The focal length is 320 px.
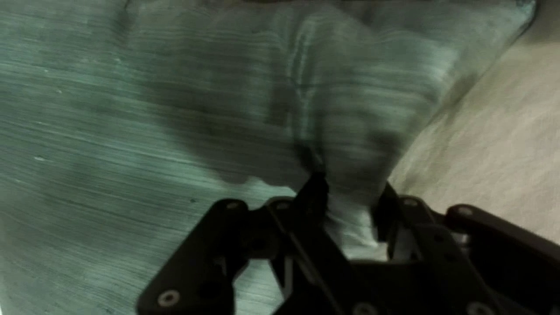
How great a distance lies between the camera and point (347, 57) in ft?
0.470

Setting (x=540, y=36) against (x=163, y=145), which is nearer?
(x=540, y=36)

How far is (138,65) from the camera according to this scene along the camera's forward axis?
17.6cm

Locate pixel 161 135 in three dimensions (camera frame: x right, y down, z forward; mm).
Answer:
(-69, -13, 184)

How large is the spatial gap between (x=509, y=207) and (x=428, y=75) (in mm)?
77

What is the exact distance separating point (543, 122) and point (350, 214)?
0.096 metres

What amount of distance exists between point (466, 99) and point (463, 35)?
33 mm

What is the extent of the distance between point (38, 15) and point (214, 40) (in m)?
0.111

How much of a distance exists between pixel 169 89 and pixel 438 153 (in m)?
0.145

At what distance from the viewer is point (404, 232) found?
0.101m

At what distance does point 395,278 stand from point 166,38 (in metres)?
0.157

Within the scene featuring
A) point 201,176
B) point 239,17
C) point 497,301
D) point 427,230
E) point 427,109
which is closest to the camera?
point 497,301

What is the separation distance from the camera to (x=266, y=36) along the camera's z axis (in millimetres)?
156

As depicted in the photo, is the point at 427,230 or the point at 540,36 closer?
the point at 427,230

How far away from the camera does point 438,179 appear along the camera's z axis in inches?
6.32

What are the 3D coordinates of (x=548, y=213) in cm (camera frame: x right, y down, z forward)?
(12.1, 2.5, 14.6)

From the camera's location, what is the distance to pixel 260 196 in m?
0.176

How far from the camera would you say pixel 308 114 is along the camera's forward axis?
15.6cm

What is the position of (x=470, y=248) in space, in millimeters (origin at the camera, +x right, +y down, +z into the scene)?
(64, 31, 109)

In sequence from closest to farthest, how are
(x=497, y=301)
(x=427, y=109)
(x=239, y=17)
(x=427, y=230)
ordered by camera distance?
(x=497, y=301) < (x=427, y=230) < (x=427, y=109) < (x=239, y=17)

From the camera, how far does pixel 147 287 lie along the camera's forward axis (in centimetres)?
8.4

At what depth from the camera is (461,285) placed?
7.6 centimetres

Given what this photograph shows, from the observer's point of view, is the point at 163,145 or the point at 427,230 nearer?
the point at 427,230
